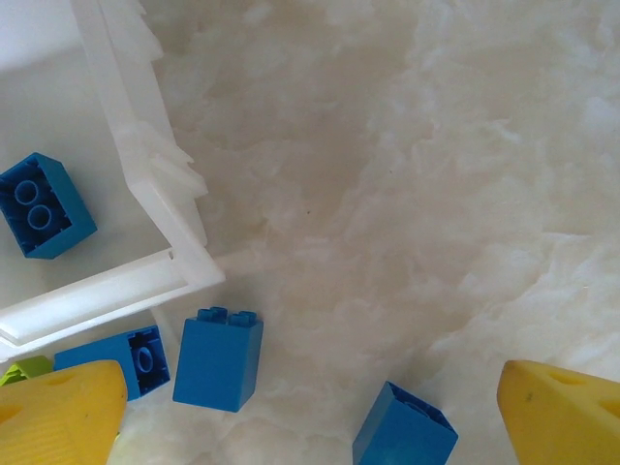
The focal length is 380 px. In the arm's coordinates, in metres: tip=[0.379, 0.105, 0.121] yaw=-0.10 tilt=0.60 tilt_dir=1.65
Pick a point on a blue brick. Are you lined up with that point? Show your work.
Blue brick: pixel (220, 344)
Spot straight below the gripper: (336, 332)
Error right in the image: about -0.052 m
Error up in the image: about -0.002 m
Image right, in the arm's axes = (cos(yaw), sin(yaw)) = (cos(-0.10), sin(-0.10)) = (0.995, -0.100)
Image up, in the arm's axes = (-sin(yaw), cos(yaw)) = (0.100, 0.995)
Move = error right * image right + error up * image up = -0.052 * (0.995, -0.100) + (-0.002) * (0.100, 0.995) = (-0.052, 0.003) m
New position = tip + move = (0.379, 0.105) + (-0.052, 0.003) = (0.327, 0.108) m
Length of the move = sqrt((-0.052)^2 + 0.003^2) = 0.052 m
Lined up (within 0.02 m)? 0.052 >= 0.02, so no
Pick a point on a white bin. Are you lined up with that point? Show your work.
White bin: pixel (80, 97)
Spot straight below the gripper: (336, 332)
Error right in the image: about -0.153 m
Error up in the image: about 0.138 m
Image right, in the arm's axes = (cos(yaw), sin(yaw)) = (cos(-0.10), sin(-0.10)) = (0.995, -0.100)
Image up, in the arm's axes = (-sin(yaw), cos(yaw)) = (0.100, 0.995)
Move = error right * image right + error up * image up = -0.153 * (0.995, -0.100) + 0.138 * (0.100, 0.995) = (-0.138, 0.153) m
New position = tip + move = (0.379, 0.105) + (-0.138, 0.153) = (0.241, 0.258) m
Length of the move = sqrt((-0.138)^2 + 0.153^2) = 0.206 m
Lined up (within 0.02 m)? 0.206 >= 0.02, so no
